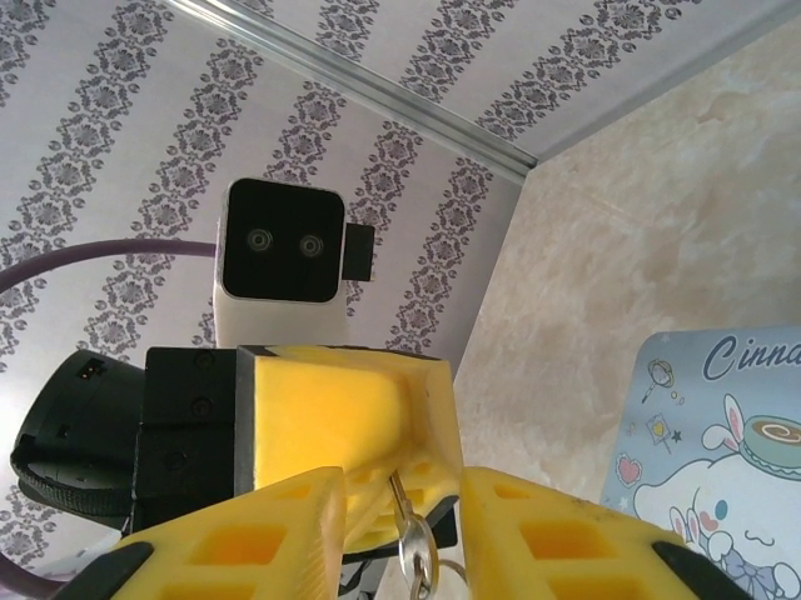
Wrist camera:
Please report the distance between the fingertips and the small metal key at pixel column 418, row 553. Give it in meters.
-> 0.012 m
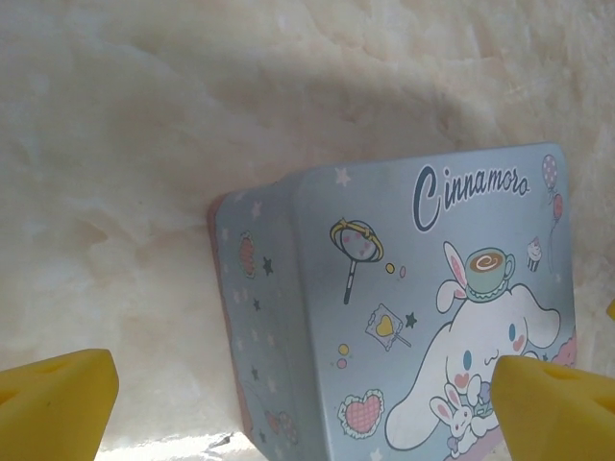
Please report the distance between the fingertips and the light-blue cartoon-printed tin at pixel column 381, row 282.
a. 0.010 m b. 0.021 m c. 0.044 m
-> c
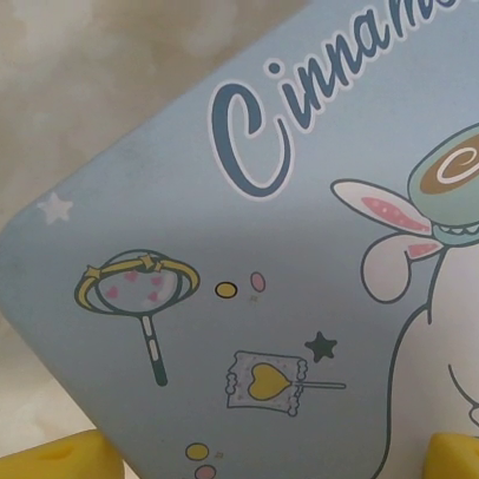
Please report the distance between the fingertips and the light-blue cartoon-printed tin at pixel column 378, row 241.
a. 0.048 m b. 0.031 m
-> a
